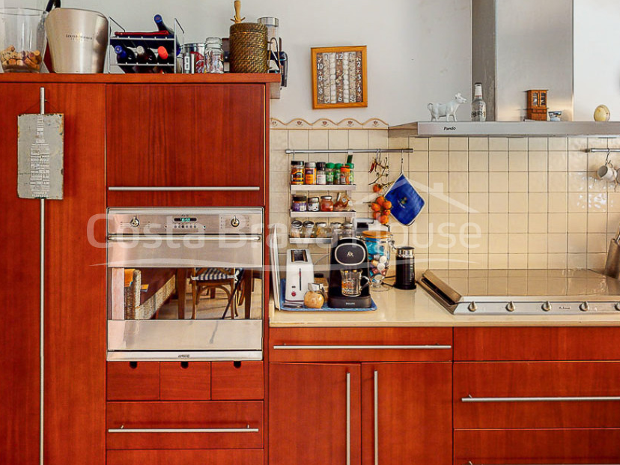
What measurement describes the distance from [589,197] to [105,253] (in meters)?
2.34

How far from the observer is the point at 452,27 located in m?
2.95

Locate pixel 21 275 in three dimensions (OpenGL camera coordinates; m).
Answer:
(-1.09, -0.16, -2.19)

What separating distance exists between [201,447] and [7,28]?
5.80 feet

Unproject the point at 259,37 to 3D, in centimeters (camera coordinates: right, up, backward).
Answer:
(-20, 77, -232)

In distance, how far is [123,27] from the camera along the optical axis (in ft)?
9.19

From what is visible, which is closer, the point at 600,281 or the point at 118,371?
the point at 118,371

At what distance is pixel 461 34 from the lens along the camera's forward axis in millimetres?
2960

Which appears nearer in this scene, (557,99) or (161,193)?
(161,193)

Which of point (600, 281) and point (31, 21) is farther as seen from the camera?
point (600, 281)

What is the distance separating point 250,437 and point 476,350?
925 mm

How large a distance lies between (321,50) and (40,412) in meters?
2.01

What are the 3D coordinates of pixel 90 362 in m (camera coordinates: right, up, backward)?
(-0.83, -0.49, -2.21)

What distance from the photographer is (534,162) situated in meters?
3.01

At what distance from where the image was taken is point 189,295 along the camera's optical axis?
7.36 ft

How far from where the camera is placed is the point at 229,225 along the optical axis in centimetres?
223

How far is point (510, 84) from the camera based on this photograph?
2.75 meters

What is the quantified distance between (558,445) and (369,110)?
168 cm

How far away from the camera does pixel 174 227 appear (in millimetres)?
2209

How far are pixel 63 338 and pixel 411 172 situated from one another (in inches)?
69.5

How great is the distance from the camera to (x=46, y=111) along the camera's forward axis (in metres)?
2.16
